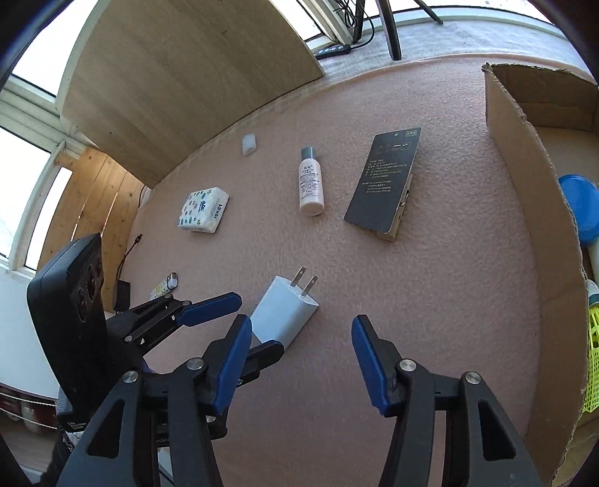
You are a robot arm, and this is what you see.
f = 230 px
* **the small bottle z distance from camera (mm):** 189
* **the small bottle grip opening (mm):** 20
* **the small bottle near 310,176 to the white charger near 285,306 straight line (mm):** 110
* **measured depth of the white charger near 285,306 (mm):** 159
